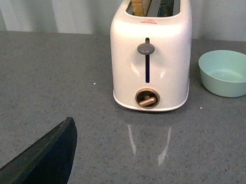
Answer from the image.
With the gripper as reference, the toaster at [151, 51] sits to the left.
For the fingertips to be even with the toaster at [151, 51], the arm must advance 26.0 cm.
